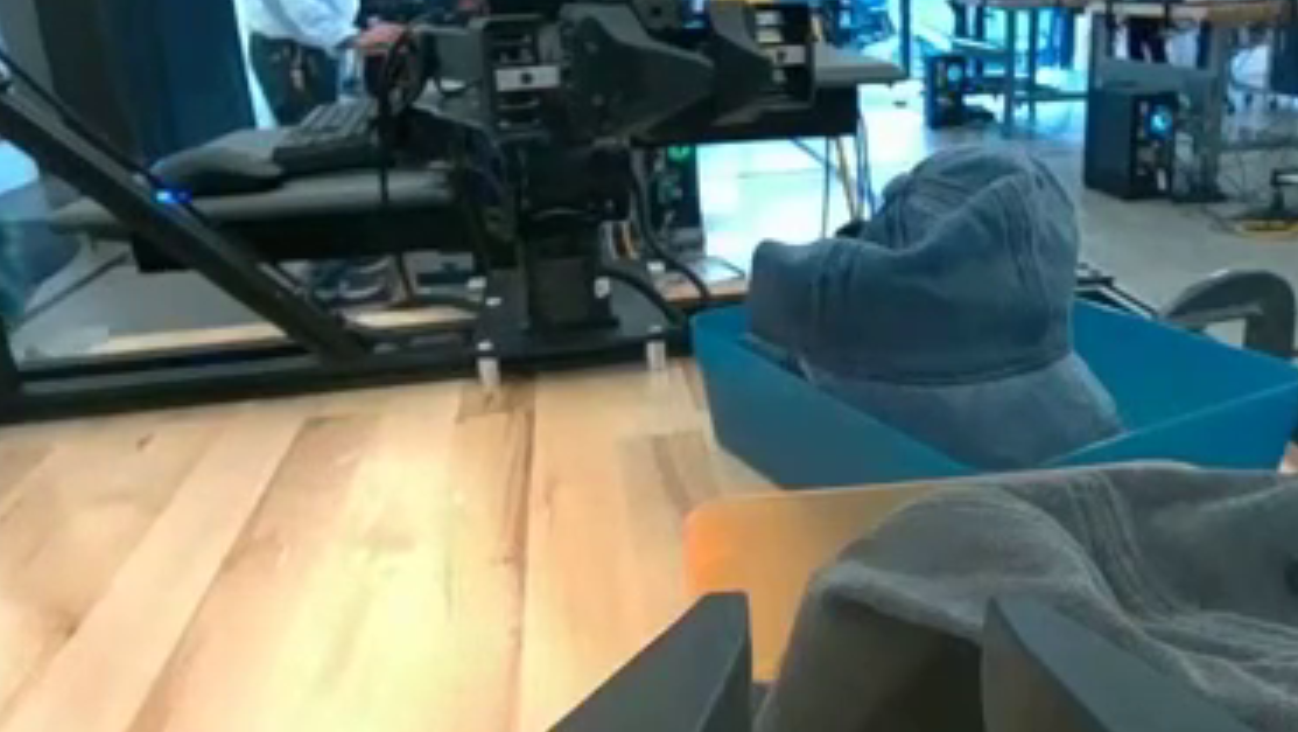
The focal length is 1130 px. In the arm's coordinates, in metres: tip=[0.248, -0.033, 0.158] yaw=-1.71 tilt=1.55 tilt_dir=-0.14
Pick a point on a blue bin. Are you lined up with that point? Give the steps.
Blue bin: pixel (1236, 408)
Going straight down, the gripper lands: below the image
Offset right in the image ~ 0.173 m
Offset up in the image ~ 0.338 m
Image right, in the arm's axes = (cos(yaw), sin(yaw)) = (cos(-1.71), sin(-1.71)) = (-0.139, -0.990)
Image up, in the arm's axes = (-sin(yaw), cos(yaw)) = (0.990, -0.139)
Move = offset right * image right + offset up * image up = 0.173 * (-0.139, -0.990) + 0.338 * (0.990, -0.139) = (0.311, -0.218) m
Target = tip + move = (0.248, -0.033) + (0.311, -0.218) = (0.559, -0.251) m
Length of the move = sqrt(0.311**2 + (-0.218)**2) = 0.380 m
Lined up (within 0.02 m)? 0.380 >= 0.02, so no
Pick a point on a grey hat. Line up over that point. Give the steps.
Grey hat: pixel (914, 306)
Going straight down, the gripper lands: below the image
Offset right in the image ~ 0.045 m
Offset up in the image ~ 0.366 m
Image right, in the arm's axes = (cos(yaw), sin(yaw)) = (cos(-1.71), sin(-1.71)) = (-0.139, -0.990)
Image up, in the arm's axes = (-sin(yaw), cos(yaw)) = (0.990, -0.139)
Move = offset right * image right + offset up * image up = 0.045 * (-0.139, -0.990) + 0.366 * (0.990, -0.139) = (0.356, -0.095) m
Target = tip + move = (0.248, -0.033) + (0.356, -0.095) = (0.604, -0.128) m
Length of the move = sqrt(0.356**2 + (-0.095)**2) = 0.368 m
Lined up before moving (within 0.02 m)? 0.368 >= 0.02, so no
